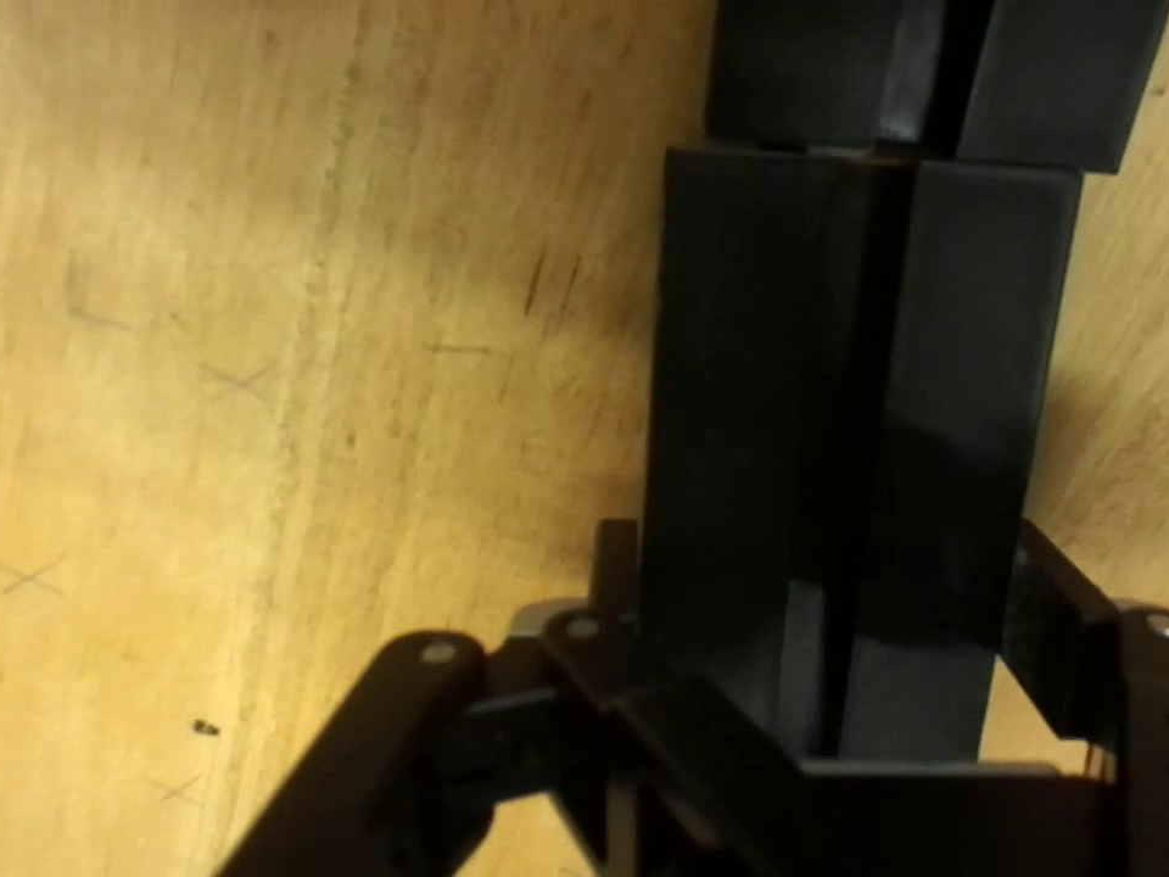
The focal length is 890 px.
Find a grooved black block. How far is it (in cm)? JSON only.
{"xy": [1066, 62], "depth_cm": 12.2}
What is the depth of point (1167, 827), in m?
0.08
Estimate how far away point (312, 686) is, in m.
0.20
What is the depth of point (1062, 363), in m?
0.17
